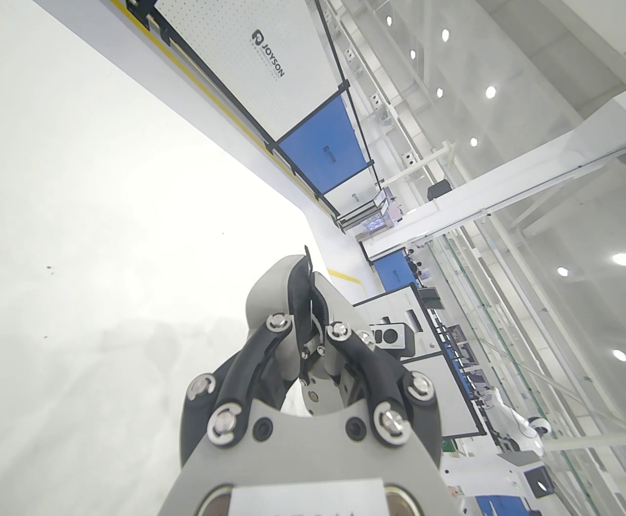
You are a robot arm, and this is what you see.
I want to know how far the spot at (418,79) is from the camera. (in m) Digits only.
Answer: 4.902
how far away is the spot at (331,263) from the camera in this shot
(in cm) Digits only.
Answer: 273.2
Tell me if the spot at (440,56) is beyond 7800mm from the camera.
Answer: No.
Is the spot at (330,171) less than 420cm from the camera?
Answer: Yes.
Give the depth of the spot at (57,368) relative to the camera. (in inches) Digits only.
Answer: 5.5
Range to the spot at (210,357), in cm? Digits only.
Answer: 23.8
